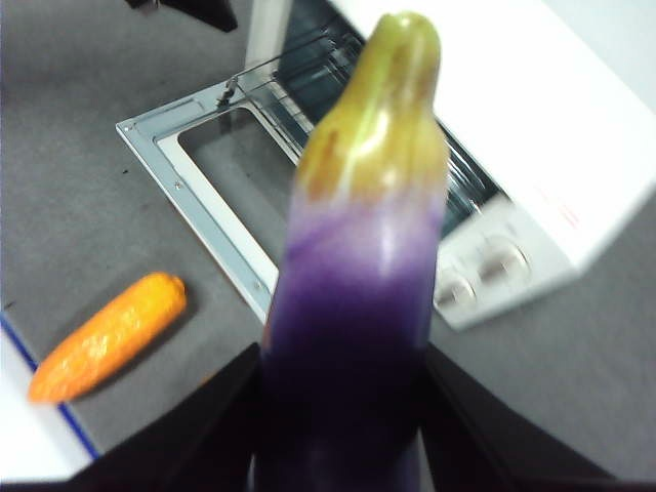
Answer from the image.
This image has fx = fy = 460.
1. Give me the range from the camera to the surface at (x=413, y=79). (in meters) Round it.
approx. 0.09 m
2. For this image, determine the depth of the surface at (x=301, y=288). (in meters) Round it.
approx. 0.09 m
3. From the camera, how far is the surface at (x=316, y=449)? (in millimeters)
approx. 92 mm
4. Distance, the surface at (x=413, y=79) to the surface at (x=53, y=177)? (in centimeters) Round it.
approx. 46 cm
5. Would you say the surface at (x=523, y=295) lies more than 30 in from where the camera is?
no
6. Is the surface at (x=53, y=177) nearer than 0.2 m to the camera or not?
no
